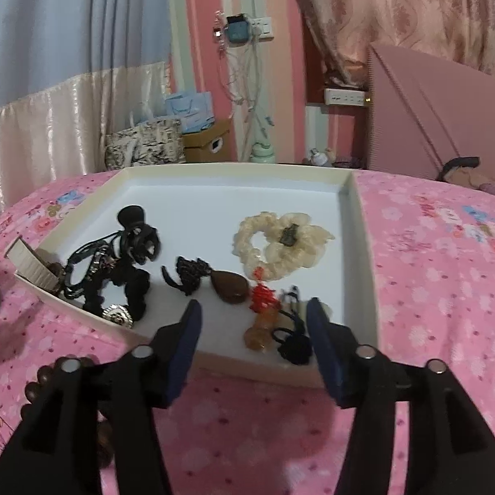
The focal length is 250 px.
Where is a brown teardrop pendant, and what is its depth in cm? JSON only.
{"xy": [232, 287], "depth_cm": 18.9}
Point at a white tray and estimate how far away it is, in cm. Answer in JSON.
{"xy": [197, 205], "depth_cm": 30.3}
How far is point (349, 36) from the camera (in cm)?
65.3
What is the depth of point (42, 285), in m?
0.169
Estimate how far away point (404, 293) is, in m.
0.172
